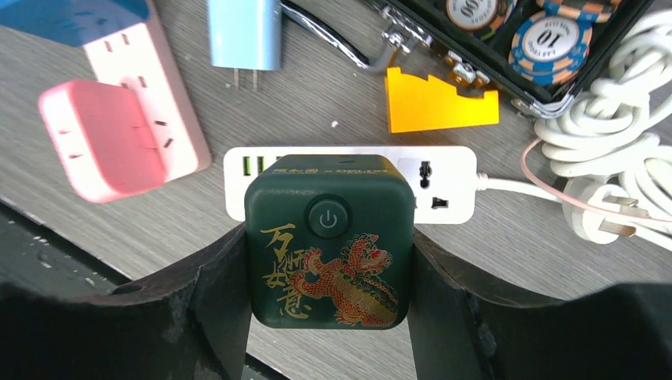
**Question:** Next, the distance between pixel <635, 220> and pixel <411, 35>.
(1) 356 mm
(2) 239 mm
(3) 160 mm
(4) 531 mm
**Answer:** (3) 160 mm

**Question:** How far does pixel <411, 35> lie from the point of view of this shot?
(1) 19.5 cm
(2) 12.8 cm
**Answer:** (1) 19.5 cm

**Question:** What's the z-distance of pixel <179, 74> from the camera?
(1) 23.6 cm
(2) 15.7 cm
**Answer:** (1) 23.6 cm

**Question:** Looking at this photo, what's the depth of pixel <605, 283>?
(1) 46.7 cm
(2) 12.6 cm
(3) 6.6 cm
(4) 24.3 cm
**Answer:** (4) 24.3 cm

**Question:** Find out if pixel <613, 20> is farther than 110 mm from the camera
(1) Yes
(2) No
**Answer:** (1) Yes

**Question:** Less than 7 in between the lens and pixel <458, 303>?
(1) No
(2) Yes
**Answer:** (2) Yes

